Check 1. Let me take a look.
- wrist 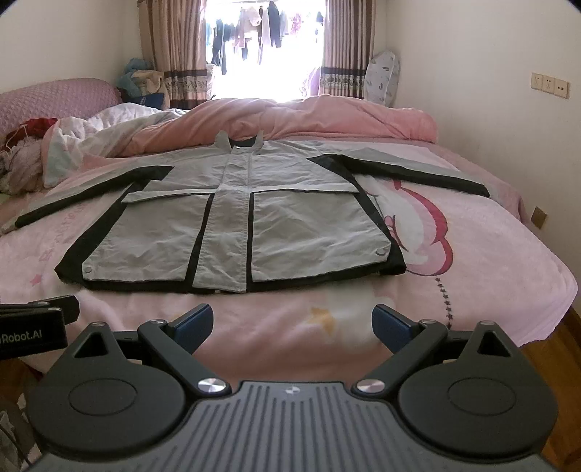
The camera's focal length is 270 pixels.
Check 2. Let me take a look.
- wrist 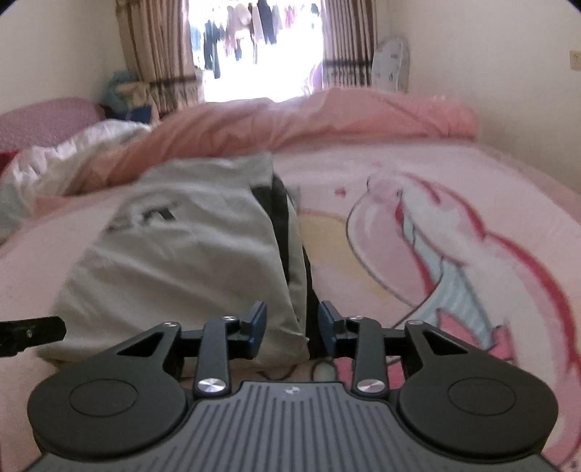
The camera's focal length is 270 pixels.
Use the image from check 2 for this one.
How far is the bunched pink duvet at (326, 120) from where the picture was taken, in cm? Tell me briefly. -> 80 cm from the camera.
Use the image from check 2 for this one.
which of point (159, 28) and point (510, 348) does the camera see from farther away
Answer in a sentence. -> Point (159, 28) is the more distant one.
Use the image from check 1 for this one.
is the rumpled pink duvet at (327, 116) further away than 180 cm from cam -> no
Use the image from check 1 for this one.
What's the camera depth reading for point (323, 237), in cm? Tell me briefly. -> 39 cm, roughly.
